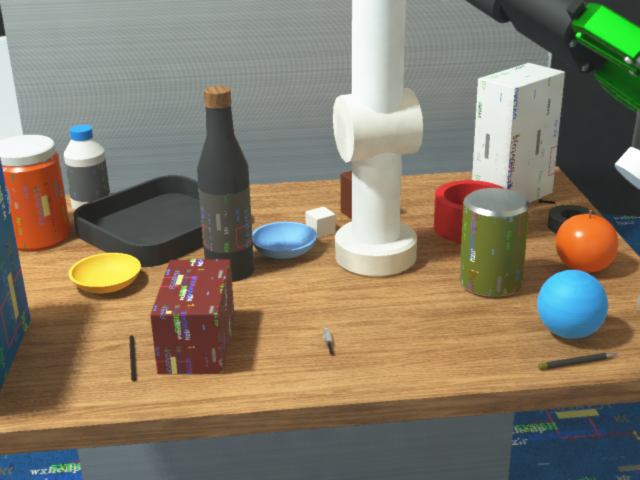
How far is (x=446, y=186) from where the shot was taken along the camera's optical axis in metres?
1.235

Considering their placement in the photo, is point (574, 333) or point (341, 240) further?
point (341, 240)

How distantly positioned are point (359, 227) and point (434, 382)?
0.260 meters

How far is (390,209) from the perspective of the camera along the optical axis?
109.8 centimetres

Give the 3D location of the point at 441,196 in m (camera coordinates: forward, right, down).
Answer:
(1.206, 0.159, -0.057)

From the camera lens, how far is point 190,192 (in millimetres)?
1328

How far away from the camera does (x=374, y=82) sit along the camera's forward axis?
3.354 ft

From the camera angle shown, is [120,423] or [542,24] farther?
[120,423]

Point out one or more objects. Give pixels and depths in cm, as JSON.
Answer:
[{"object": "box", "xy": [193, 317], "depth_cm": 90.7}, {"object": "ball", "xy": [572, 304], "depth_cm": 94.3}]

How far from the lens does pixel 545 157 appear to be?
128.4 centimetres

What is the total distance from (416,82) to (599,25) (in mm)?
940

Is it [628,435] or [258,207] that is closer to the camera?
[258,207]

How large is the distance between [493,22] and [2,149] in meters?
0.755

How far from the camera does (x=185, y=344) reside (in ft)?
3.024

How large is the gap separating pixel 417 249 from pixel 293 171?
1.262 ft

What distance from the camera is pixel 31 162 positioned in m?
1.141

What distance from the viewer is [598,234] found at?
3.530 ft

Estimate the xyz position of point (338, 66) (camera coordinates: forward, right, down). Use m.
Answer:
(1.430, 0.029, -0.270)
